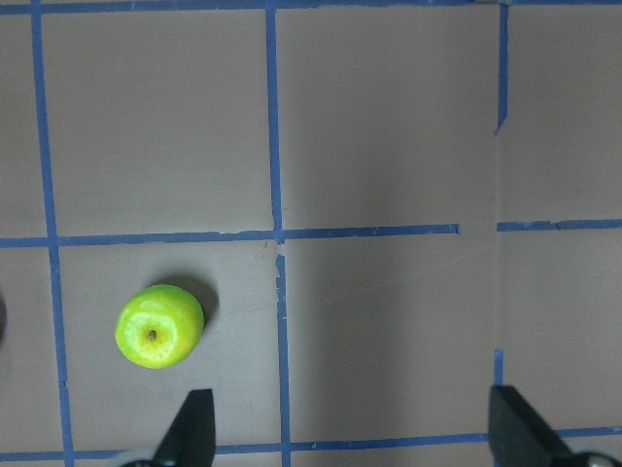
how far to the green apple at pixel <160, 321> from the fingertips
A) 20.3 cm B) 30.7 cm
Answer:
B
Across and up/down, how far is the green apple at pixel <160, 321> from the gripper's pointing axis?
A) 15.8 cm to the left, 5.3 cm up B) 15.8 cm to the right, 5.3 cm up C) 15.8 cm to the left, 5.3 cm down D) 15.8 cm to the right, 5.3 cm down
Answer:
C
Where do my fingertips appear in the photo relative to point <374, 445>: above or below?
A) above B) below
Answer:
A
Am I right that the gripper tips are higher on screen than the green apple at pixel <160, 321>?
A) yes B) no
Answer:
B
